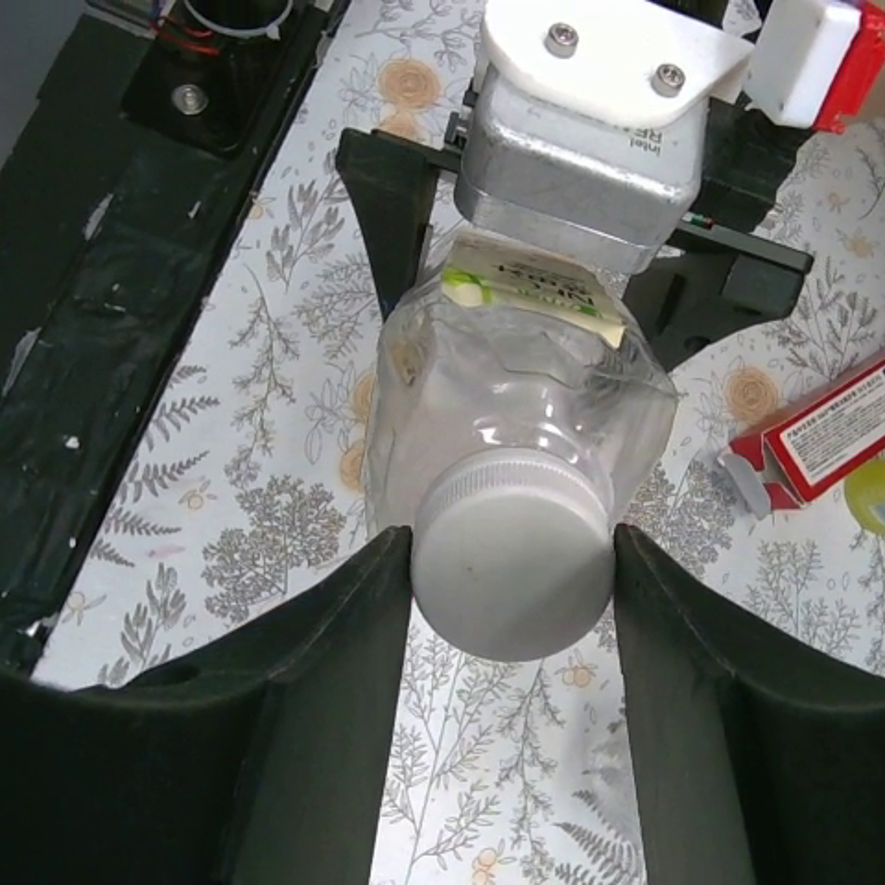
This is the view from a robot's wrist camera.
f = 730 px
Which way does the red box at pixel (815, 441) travel if it's shoved outward, away from the photo's middle, left or right?
a: left
b: right
b
Would nudging the camera leftward bring the red box at pixel (815, 441) closer to the middle of the view?
a: no
b: yes
a
